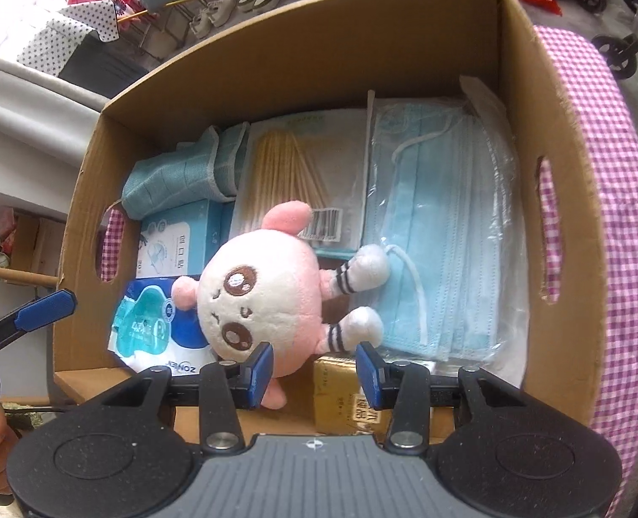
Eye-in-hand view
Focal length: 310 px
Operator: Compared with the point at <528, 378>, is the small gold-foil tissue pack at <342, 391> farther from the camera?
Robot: Yes
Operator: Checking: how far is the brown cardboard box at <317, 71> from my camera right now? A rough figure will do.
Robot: Approximately 207 mm
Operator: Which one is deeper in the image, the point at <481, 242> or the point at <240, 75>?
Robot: The point at <240, 75>
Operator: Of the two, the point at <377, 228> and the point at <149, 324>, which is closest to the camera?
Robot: The point at <377, 228>
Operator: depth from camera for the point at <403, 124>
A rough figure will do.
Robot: Approximately 208 mm
